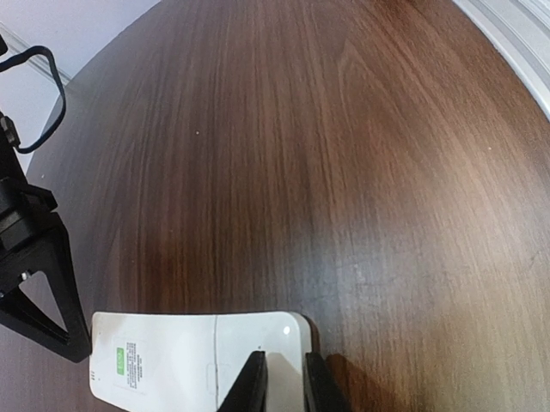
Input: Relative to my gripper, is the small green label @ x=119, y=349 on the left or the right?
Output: left
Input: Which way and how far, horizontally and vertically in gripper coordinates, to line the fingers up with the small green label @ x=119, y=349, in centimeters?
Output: 8.7 cm left / 2.9 cm down
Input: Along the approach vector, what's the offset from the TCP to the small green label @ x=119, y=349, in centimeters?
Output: 2.0 cm
